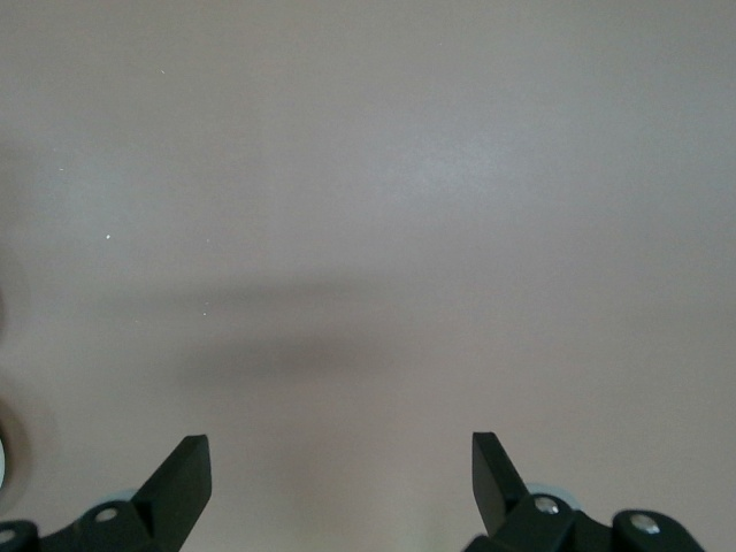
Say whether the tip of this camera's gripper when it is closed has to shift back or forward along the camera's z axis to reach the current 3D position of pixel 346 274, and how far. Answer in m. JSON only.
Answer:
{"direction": "forward", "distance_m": 0.413}

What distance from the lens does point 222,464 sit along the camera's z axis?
61.8 centimetres

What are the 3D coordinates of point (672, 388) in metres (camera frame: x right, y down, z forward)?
(0.403, 0.148, 0.590)

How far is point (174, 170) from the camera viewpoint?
1.843 feet

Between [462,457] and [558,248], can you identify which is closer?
[558,248]

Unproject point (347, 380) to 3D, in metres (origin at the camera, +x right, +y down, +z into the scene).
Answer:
(-0.031, 0.137, 0.598)

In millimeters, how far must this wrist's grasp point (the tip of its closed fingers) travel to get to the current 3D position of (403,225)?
425

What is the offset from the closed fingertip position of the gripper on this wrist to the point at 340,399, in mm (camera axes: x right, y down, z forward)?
(-30, 105, 438)

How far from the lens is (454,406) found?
0.600 meters

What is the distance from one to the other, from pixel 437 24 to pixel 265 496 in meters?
0.660

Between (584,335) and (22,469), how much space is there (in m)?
0.800

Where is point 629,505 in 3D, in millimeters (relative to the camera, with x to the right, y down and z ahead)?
(362, 319, 616)

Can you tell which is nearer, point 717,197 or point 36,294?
point 717,197

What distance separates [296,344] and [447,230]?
248 mm

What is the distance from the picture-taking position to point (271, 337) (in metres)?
0.591

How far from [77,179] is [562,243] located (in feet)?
2.054

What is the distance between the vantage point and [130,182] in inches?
22.23

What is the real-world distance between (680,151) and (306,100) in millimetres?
466

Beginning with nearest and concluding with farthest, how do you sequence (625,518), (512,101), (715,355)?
1. (625,518)
2. (512,101)
3. (715,355)

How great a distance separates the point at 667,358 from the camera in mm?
584

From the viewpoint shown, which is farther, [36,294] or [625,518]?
[36,294]

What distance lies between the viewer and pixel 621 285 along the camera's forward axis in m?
0.571

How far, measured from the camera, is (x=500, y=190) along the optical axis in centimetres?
55.7

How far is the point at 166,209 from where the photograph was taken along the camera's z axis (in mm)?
569

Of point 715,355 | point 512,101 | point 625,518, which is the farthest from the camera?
point 715,355

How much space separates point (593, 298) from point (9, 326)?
0.778 metres

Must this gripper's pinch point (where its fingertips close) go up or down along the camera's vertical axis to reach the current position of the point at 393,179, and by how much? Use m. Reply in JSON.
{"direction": "up", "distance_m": 0.182}
